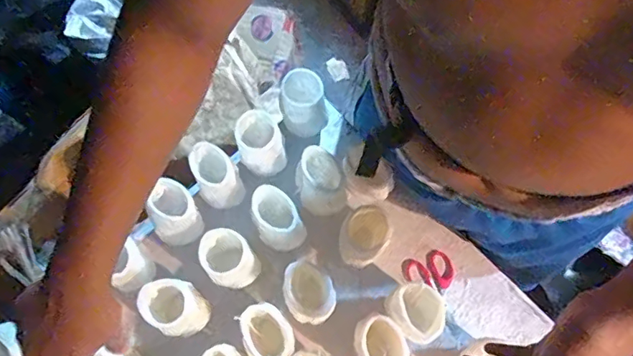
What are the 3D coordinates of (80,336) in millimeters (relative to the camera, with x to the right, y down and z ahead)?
(-221, 149, 470)

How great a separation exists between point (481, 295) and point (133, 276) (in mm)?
476

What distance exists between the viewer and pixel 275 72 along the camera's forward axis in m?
1.248

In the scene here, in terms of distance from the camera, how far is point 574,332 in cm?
40.3

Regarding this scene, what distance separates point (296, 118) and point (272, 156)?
0.069 meters

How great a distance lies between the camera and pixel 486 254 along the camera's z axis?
73.6cm

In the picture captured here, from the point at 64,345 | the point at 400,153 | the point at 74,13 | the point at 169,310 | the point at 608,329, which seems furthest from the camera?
the point at 74,13

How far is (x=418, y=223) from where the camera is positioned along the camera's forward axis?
74.9 cm

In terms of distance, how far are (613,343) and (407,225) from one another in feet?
1.253

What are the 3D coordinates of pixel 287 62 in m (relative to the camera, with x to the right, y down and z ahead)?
(-0.073, -0.291, 1.260)

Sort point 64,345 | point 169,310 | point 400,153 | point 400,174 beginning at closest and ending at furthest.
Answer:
point 64,345
point 400,153
point 400,174
point 169,310

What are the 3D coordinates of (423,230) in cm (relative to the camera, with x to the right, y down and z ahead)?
(15.9, 7.8, 74.4)

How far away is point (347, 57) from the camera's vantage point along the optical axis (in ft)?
5.400

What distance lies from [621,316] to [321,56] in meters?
1.339

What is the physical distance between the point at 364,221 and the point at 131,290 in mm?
328

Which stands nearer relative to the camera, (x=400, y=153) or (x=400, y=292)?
(x=400, y=153)

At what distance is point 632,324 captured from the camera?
38.1 cm

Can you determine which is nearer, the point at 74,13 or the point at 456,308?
the point at 456,308

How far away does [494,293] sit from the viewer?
0.712m

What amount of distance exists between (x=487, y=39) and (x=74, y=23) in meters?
1.033

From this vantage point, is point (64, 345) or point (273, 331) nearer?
point (64, 345)

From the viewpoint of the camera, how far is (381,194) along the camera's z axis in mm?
718

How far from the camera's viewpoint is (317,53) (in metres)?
1.603
